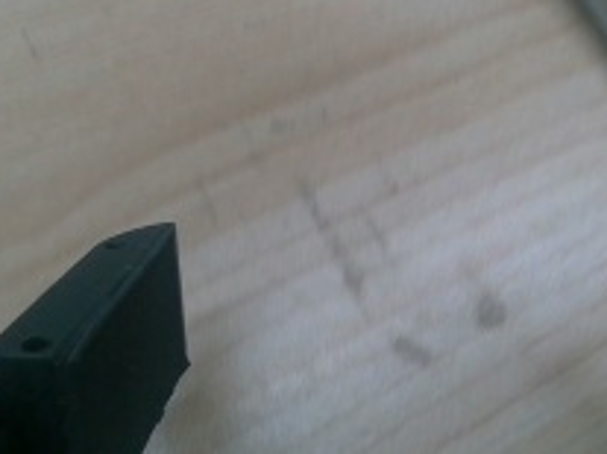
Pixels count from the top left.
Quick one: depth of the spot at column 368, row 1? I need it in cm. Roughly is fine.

Roughly 15 centimeters.

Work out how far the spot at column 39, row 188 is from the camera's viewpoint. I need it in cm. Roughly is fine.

Roughly 13 centimeters.

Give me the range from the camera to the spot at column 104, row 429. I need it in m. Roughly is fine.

Roughly 0.07 meters.

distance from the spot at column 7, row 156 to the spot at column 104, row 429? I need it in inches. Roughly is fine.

Roughly 3 inches.

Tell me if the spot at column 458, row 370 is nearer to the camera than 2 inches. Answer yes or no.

No.

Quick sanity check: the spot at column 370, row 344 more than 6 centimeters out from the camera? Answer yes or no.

Yes.

